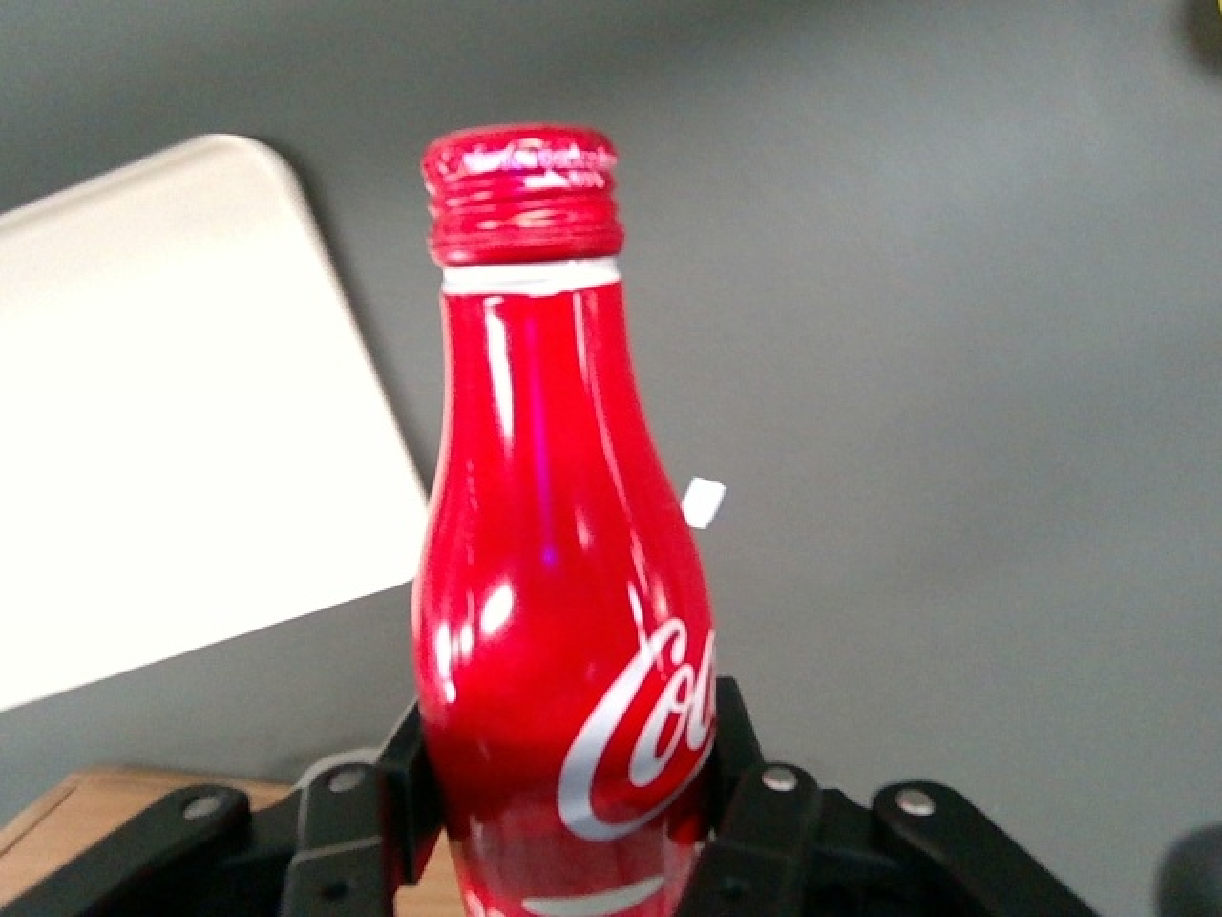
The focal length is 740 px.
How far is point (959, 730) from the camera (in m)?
0.467
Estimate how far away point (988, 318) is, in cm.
40.7
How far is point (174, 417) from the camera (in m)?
0.433
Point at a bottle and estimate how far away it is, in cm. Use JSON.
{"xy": [562, 621], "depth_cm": 9.8}
